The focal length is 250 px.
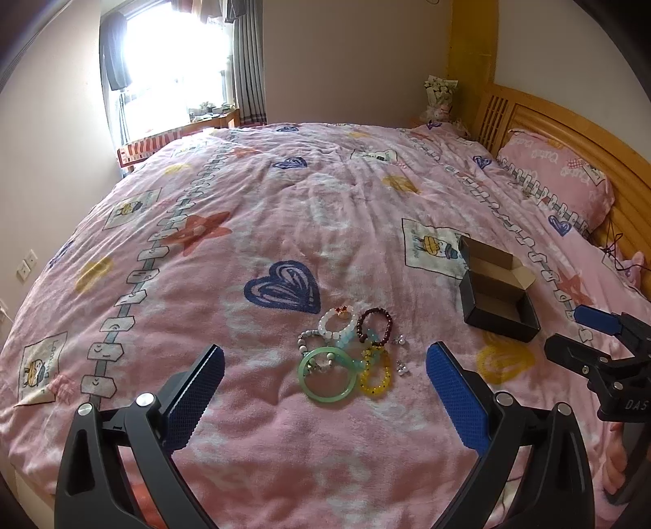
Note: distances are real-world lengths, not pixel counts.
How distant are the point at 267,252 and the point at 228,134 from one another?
103.0 centimetres

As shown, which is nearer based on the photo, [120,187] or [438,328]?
[438,328]

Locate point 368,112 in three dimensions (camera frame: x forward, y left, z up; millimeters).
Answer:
(1617, -350, 1314)

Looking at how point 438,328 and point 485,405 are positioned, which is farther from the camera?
point 438,328

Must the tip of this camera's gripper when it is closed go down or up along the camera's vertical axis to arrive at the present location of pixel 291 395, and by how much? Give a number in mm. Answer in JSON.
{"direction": "down", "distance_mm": 110}

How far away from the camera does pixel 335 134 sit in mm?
1073

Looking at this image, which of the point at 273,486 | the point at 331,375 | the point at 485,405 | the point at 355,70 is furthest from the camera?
the point at 355,70

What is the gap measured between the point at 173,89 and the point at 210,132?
1.650 metres

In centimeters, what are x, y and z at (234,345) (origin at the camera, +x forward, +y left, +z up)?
(33.3, 12.7, -9.3)

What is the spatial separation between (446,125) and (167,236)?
1.650 meters

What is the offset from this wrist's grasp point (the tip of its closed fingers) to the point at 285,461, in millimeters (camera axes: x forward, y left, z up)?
(93, 43, -167)

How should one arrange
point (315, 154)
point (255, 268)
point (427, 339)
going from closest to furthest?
point (427, 339) → point (255, 268) → point (315, 154)

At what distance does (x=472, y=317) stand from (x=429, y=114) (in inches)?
70.65

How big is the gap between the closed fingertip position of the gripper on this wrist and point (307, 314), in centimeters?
25.1

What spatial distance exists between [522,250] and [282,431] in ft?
2.234

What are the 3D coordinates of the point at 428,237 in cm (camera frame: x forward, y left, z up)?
(52.5, -23.7, 9.7)

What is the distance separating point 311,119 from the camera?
1704 mm

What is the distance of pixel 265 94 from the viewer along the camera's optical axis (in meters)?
1.558

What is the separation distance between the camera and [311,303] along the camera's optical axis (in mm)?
394

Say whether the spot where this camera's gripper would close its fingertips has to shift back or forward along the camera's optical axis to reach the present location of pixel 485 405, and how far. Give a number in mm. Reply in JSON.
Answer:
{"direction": "back", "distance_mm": 66}

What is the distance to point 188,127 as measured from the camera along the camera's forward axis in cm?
157.2

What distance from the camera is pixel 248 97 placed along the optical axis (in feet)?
6.199

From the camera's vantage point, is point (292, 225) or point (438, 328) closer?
point (438, 328)

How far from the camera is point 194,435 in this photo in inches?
9.15

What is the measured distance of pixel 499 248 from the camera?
20.03 inches

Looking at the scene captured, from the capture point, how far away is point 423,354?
33.6 centimetres

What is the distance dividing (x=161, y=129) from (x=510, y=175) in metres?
2.655
